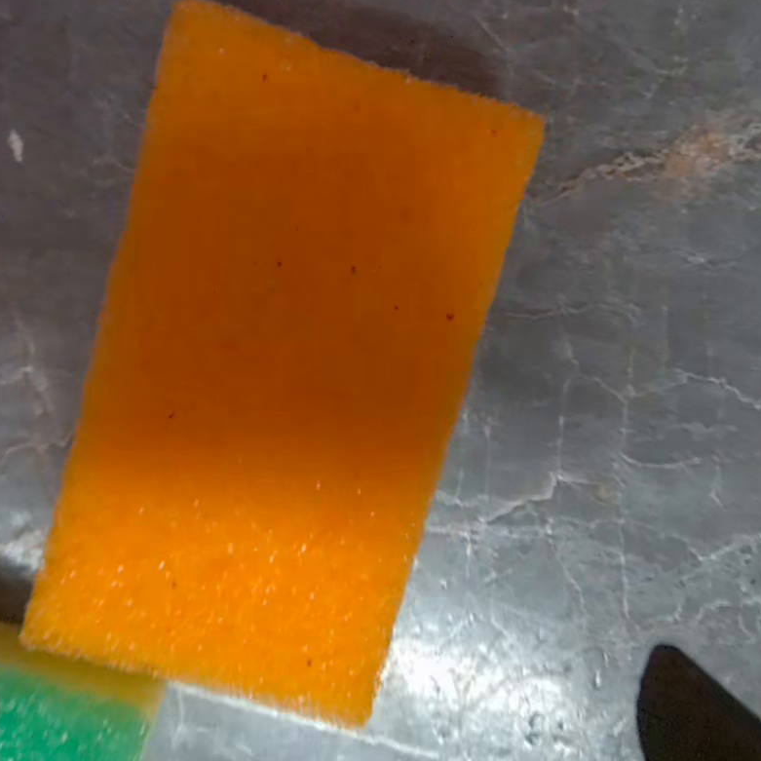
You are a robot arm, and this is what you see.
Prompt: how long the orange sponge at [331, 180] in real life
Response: It measures roughly 113 mm.

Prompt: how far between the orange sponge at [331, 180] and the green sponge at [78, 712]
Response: 107 mm

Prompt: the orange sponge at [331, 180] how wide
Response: Something like 68 mm.

